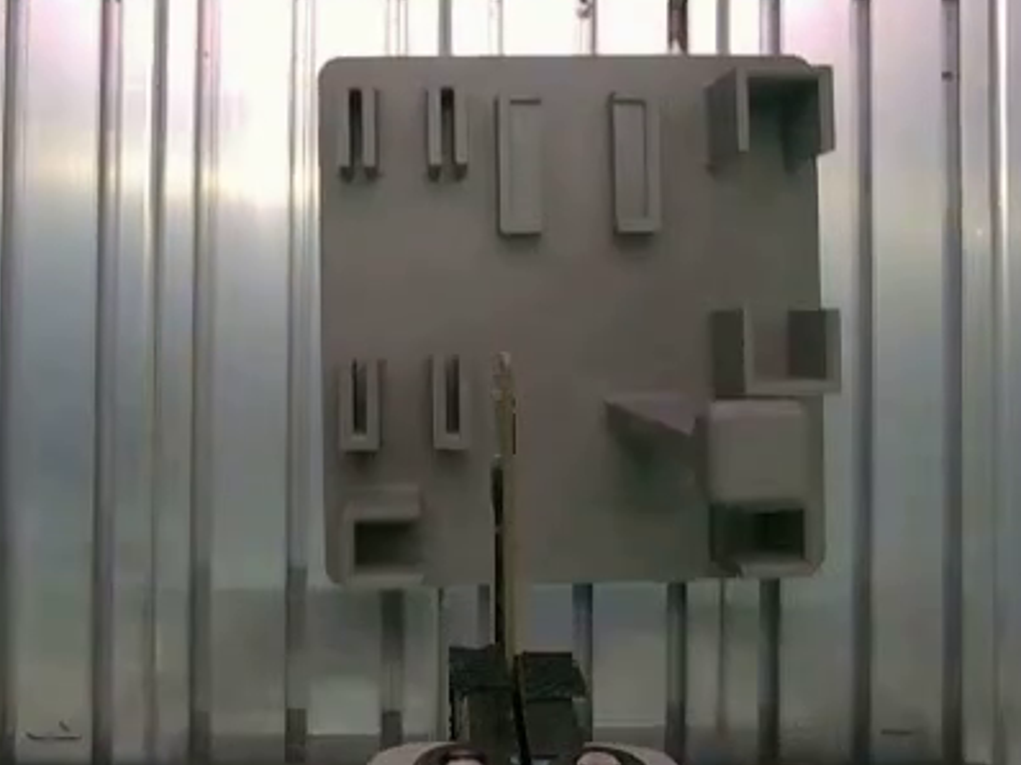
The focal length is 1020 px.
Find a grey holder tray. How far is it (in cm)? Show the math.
Pixel: (599, 219)
Endpoints: (577, 60), (584, 581)
Span in pixels = sqrt((584 - 577)^2 + (581 - 60)^2) = 521 px
Physical span: about 21.6 cm
Depth = focal length * physical span / span in pixels = 1020 * 21.6 / 521 = 42.3 cm
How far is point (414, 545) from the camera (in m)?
0.40
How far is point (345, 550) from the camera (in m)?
0.38
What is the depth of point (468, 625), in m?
0.42
